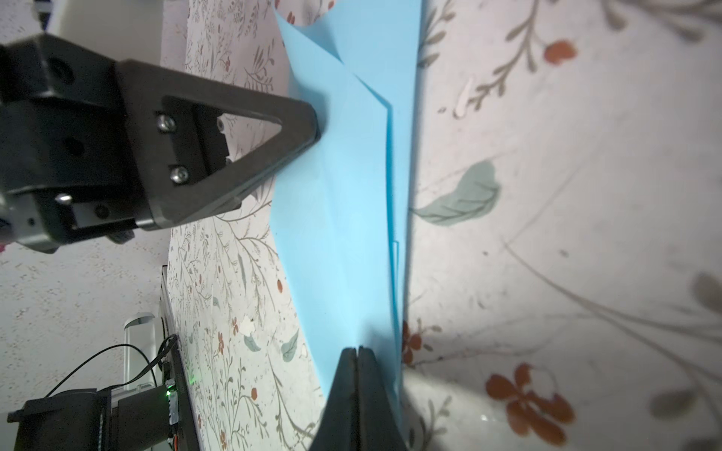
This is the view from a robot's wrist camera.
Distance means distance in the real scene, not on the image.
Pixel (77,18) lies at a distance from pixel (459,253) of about 179 mm.
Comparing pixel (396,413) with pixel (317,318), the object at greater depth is pixel (317,318).
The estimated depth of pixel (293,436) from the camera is 138 mm.
